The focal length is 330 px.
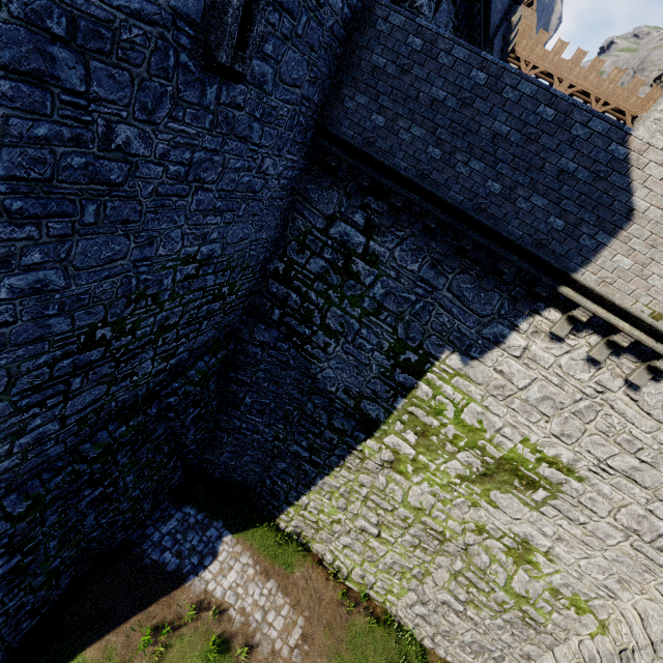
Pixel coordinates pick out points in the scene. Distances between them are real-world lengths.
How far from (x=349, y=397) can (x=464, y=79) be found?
8.92 metres

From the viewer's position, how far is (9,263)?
4191 millimetres

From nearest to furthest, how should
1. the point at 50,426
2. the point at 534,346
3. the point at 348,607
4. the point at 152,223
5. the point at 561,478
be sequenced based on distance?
the point at 152,223, the point at 50,426, the point at 534,346, the point at 561,478, the point at 348,607

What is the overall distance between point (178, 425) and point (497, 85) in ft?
39.2

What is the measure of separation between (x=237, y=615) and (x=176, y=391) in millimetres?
7588

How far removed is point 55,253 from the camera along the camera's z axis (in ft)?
15.1

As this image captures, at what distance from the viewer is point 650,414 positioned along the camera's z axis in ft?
26.2

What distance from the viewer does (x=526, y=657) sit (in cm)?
1170

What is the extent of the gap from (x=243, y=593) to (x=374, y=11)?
54.1 ft

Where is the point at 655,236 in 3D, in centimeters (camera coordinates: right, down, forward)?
(631, -185, 646)

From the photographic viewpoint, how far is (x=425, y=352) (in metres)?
9.68

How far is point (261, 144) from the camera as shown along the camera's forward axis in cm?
693

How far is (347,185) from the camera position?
29.1ft

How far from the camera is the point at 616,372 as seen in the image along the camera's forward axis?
796 centimetres

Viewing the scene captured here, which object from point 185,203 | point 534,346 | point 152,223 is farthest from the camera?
point 534,346

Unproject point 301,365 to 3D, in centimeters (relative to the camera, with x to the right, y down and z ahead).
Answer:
(-103, 117, 1156)

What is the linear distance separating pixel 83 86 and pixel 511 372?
394 inches

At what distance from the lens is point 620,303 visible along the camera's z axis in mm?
7000

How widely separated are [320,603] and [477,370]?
1011 centimetres

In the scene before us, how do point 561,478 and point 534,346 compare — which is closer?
point 534,346

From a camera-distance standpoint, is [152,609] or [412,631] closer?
[152,609]

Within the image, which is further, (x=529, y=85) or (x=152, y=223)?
(x=529, y=85)

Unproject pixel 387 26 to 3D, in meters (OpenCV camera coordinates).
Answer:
(1.18, -6.39, 6.94)
